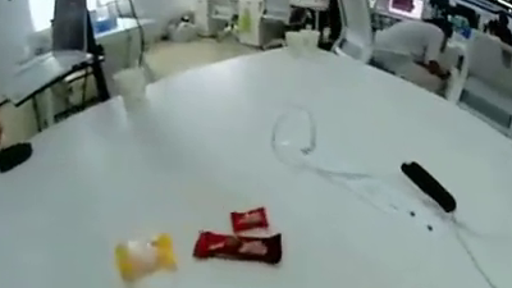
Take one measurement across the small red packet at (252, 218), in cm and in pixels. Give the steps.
Real size ≈ 4.1 cm
Edge pixels: (232, 222), (266, 217)
Apparent size = √((266 − 232)² + (222 − 217)²) = 34 px
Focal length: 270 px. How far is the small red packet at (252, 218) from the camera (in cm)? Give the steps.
Depth = focal length × real size ÷ apparent size = 270 × 4.1 ÷ 34 = 32.6 cm
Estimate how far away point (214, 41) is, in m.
4.033
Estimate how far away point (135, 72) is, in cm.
54.0
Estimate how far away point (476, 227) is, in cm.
30.7
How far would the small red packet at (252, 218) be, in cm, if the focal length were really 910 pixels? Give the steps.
Depth = focal length × real size ÷ apparent size = 910 × 4.1 ÷ 34 = 109.7 cm
